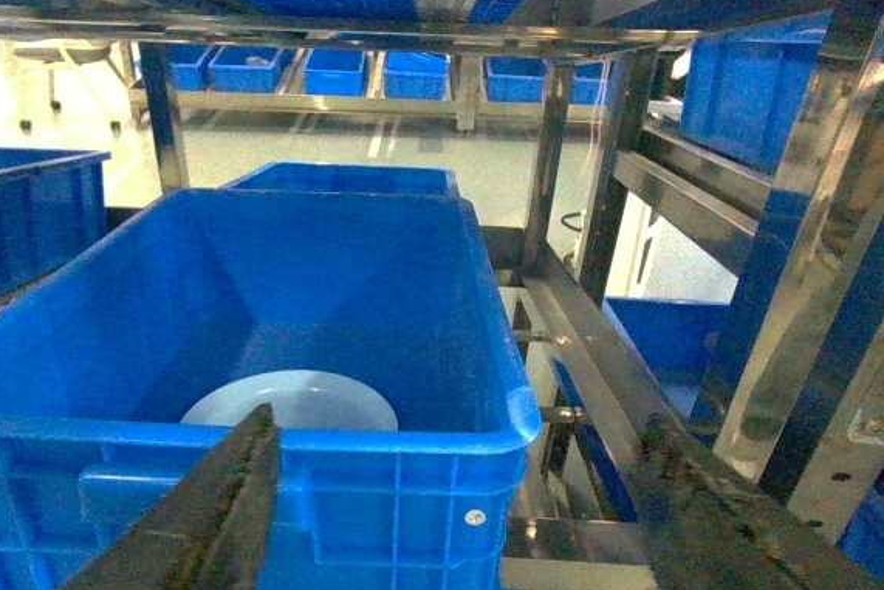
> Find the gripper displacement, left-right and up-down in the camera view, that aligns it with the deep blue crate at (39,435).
6.8 inches to the left / 4.9 inches down.
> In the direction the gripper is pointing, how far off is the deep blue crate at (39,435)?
Approx. 5.0 inches.
